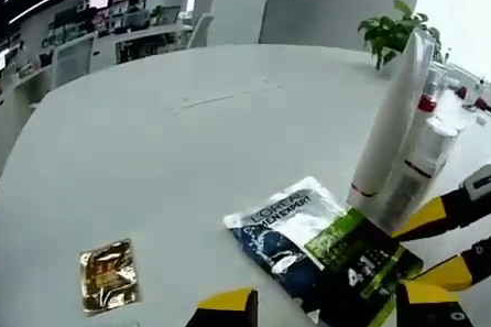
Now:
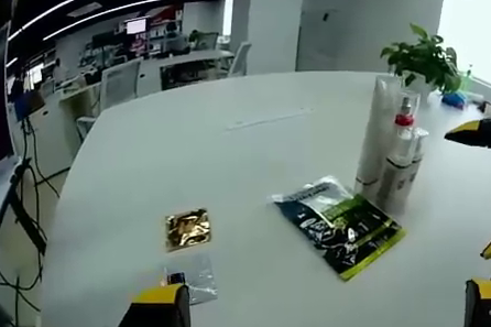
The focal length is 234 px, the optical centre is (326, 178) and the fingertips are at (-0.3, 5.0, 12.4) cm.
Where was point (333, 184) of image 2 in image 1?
[314, 192]
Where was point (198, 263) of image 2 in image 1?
out of view
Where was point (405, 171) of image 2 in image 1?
[431, 180]
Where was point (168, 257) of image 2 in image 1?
[89, 326]
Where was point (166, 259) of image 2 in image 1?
out of view
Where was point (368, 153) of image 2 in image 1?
[375, 152]
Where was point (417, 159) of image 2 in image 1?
[444, 162]
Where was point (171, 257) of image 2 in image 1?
[92, 326]
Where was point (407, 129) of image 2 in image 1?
[439, 119]
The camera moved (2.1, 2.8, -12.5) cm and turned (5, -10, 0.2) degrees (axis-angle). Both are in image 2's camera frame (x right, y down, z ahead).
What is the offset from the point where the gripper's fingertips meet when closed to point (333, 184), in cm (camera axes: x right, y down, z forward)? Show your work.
Match in image 1: (314, 192)
Lens distortion: small
With the camera's turn undone = (314, 192) rotated by (-5, 10, -0.2) degrees = (355, 213)
Shift in y = 213 - 184 = 29 px
Pixels from centre = 213 - 178 = 35 px
Depth = (focal length * move down - pixels from centre * move ahead) / shift = (234 * 2.8 - 35 * (-12.5)) / 29 = (655.2 - (-437.5)) / 29 = 1092.7 / 29 = 37.7 cm
Right of the camera = (x - centre x) * depth / focal length = (333 - 326) * 37.7 / 234 = 1.1 cm
Down from the camera = (y - centre y) * depth / focal length = (184 - 178) * 37.7 / 234 = 1.0 cm
From the fingertips = (right, down, depth) - fingertips = (1.1, 1.0, 37.7) - (-0.3, 5.0, 12.4) = (1.4, -4.0, 25.3) cm
If I closed now, would that point be between the fingertips? no
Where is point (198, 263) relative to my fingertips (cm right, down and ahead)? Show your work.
Match in image 1: out of view, so can't triangulate
Depth by eye: about 22.9 cm
Right of the camera: about -14.8 cm
Down from the camera: about 9.9 cm
From the fingertips = (right, down, depth) - fingertips = (-14.8, 9.9, 22.9) - (-0.3, 5.0, 12.4) = (-14.5, 4.9, 10.5) cm
If I closed now, would that point be between the fingertips? no
